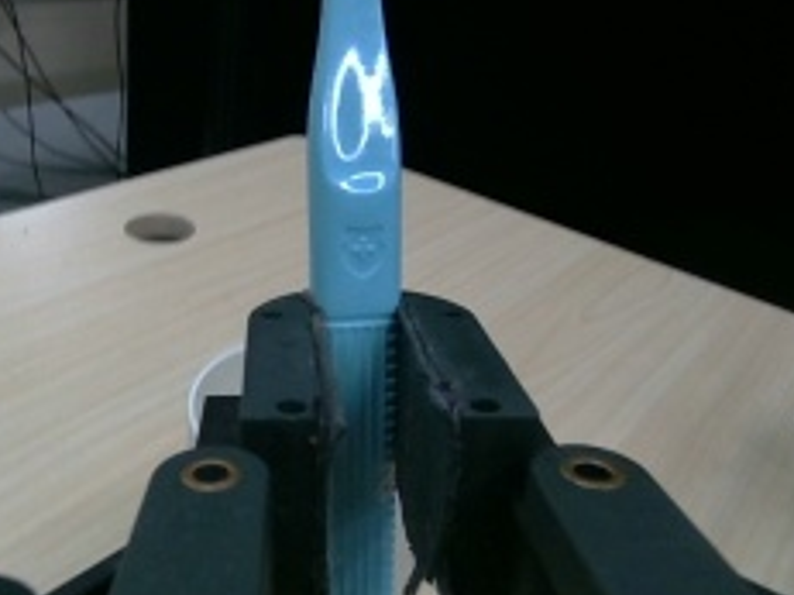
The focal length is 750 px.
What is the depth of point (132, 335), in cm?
40.0
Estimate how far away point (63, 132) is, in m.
1.659
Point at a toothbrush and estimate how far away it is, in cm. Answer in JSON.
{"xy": [352, 156], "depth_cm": 9.3}
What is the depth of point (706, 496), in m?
0.341
